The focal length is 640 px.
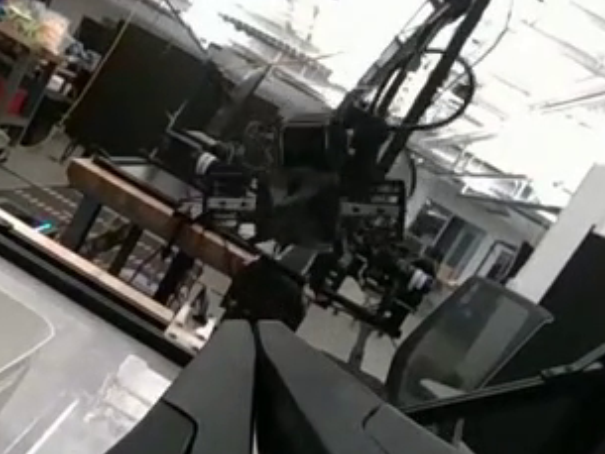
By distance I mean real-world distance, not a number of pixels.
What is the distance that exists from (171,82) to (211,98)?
20.7 cm

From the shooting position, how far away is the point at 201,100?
3104 millimetres

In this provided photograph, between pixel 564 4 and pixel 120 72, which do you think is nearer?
pixel 120 72

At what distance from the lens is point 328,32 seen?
4468 millimetres

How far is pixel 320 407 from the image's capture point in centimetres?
7.3

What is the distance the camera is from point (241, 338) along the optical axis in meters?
0.096

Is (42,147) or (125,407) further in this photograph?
(42,147)

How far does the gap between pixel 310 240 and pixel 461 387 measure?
5.973 ft

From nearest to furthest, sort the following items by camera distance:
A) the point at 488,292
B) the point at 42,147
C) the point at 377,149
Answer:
the point at 377,149
the point at 488,292
the point at 42,147

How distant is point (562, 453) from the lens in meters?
0.722

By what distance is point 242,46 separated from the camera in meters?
4.485

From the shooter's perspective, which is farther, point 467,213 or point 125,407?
point 467,213

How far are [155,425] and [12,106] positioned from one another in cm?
467.6

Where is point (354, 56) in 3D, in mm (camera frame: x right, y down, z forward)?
(327, -1150, 4471)

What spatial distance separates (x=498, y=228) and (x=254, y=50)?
2033 millimetres

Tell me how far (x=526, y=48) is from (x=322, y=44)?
1.305 meters

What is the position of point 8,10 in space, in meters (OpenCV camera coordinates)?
(-1.921, -1.425, 3.985)

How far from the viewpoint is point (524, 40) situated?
4.430 m

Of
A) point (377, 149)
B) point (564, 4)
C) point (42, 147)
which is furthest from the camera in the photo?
point (42, 147)

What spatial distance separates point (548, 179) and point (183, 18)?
2736 mm

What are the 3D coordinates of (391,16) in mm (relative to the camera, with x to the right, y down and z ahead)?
(571, -1399, 4451)

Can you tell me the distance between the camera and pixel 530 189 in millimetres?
4492

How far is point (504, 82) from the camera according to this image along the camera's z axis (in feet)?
14.975
